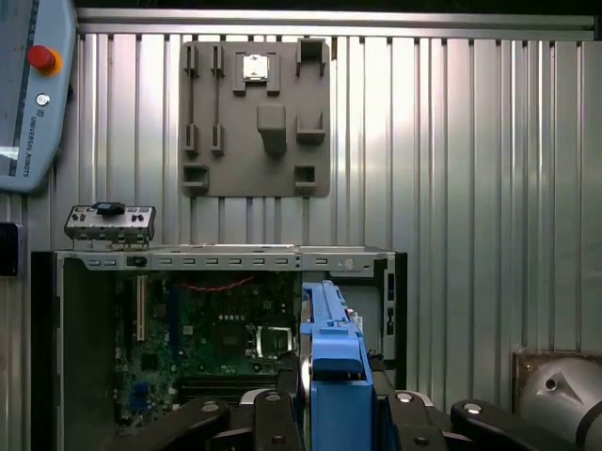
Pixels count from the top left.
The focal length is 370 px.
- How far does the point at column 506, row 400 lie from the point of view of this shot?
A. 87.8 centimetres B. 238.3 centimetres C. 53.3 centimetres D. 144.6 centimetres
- C.
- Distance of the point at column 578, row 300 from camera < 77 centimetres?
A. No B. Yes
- B.
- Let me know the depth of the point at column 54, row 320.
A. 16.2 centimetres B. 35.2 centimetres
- B.
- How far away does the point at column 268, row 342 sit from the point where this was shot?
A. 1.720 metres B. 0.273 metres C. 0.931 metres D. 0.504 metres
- D.
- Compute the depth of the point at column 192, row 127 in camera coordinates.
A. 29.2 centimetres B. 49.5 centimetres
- B.
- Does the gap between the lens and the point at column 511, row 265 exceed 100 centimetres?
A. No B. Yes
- A.
